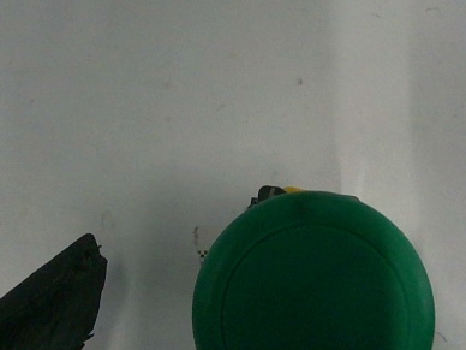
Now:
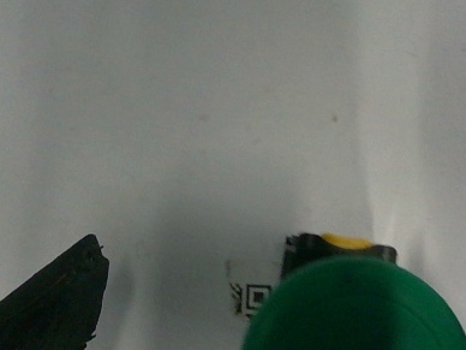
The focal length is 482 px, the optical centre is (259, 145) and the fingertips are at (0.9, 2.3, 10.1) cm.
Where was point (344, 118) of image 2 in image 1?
[309, 81]
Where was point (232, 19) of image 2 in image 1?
out of view
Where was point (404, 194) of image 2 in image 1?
[372, 155]
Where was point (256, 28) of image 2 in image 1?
out of view
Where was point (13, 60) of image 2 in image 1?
out of view
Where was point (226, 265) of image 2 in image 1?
[194, 232]
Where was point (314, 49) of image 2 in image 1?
[277, 14]
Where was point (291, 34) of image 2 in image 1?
out of view
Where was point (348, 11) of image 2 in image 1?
out of view
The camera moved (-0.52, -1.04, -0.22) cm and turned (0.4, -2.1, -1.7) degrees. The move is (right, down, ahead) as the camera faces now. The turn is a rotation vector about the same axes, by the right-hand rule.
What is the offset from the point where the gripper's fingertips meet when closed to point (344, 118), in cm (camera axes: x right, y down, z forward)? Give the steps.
Match in image 1: (309, 81)
Lens distortion: small
Without the rotation = (309, 81) rotated by (-0.4, 2.1, 1.7) degrees = (329, 86)
Disparity in y = 86 - 118 = -32 px
Pixels from centre = 86 - 145 = -59 px
Depth = (focal length * move down - pixels from centre * move ahead) / disparity = (482 * (-1.04) - (-59) * (-0.22)) / (-32) = (-501.28 - 12.98) / (-32) = -514.26 / (-32) = 16.1 cm
Right of the camera = (x - centre x) * depth / focal length = (344 - 259) * 16.1 / 482 = 2.8 cm
Down from the camera = (y - centre y) * depth / focal length = (118 - 145) * 16.1 / 482 = -0.9 cm
Offset = (right, down, depth) - fingertips = (2.8, -0.9, 16.1) - (0.9, 2.3, 10.1) = (1.9, -3.2, 6.0) cm
Between the fingers? no
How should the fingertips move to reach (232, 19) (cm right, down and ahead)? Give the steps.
Match in image 1: out of view, so can't triangulate
Depth: about 16.6 cm
Right of the camera = (x - centre x) * depth / focal length = (232 - 259) * 16.6 / 482 = -0.9 cm
Down from the camera = (y - centre y) * depth / focal length = (19 - 145) * 16.6 / 482 = -4.3 cm
Offset = (right, down, depth) - fingertips = (-0.9, -4.3, 16.6) - (0.9, 2.3, 10.1) = (-1.8, -6.6, 6.5) cm
Between the fingers? no
